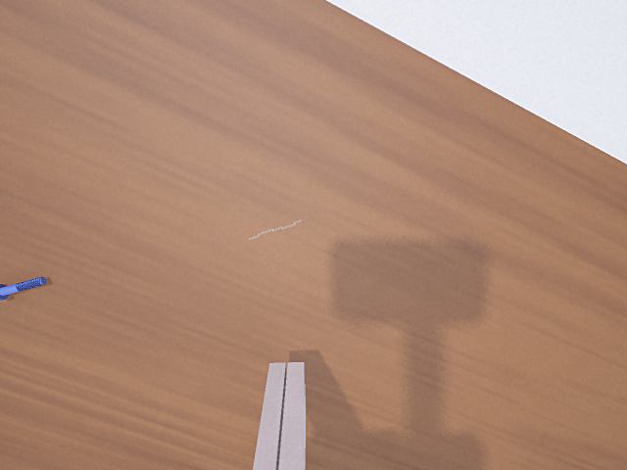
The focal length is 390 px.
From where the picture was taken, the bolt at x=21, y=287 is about 136 mm away.
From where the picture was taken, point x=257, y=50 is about 123 mm away.
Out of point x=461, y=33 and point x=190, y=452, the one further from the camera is point x=190, y=452.
